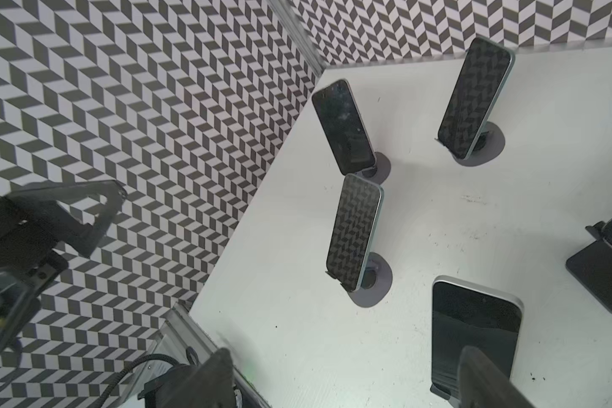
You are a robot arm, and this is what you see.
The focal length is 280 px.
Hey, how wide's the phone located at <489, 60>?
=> around 5.5 cm
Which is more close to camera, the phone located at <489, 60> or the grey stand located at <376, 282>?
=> the phone
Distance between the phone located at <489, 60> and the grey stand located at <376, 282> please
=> around 33.0 cm
